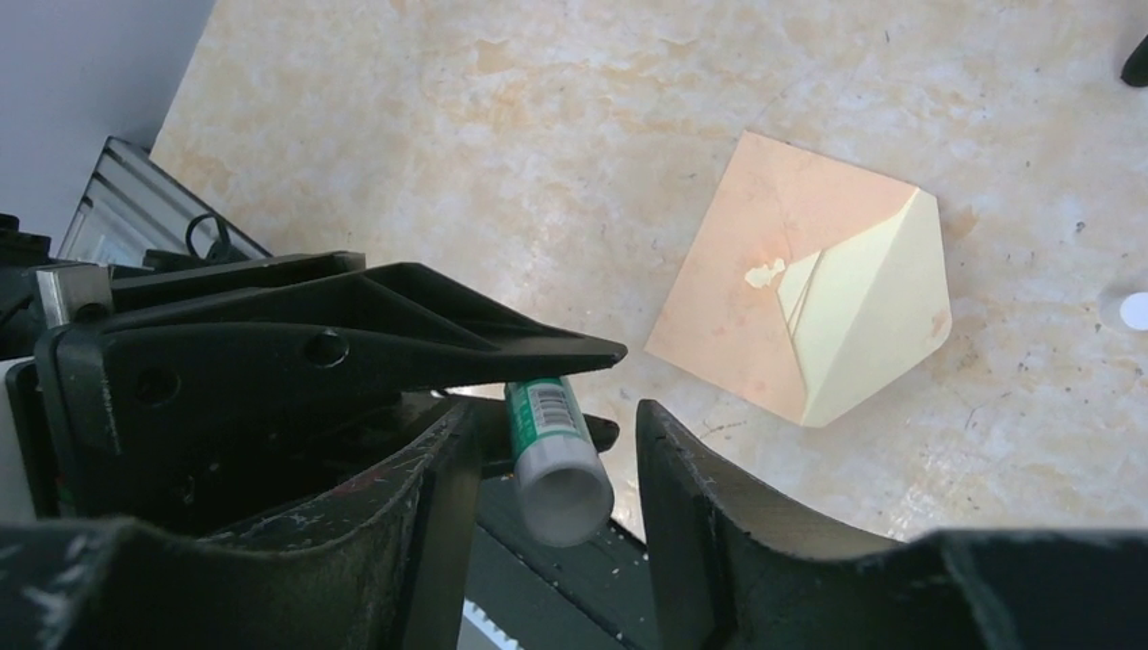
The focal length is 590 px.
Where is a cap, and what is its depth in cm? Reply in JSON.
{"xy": [565, 494], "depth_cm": 11.7}
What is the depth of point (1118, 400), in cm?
31.4
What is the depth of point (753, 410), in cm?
38.1
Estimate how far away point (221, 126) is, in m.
0.564
